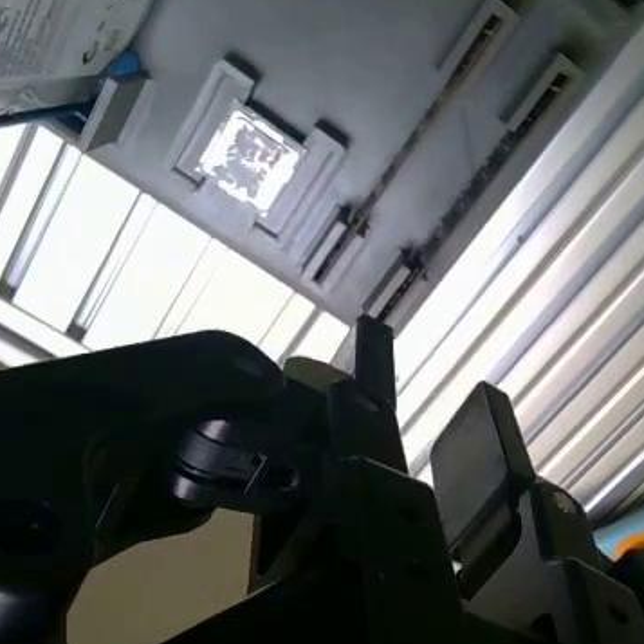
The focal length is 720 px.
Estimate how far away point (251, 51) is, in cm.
30.6
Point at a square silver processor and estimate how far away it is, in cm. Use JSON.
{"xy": [248, 159], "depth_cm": 31.7}
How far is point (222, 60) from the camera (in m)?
0.300
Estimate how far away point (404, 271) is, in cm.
33.2
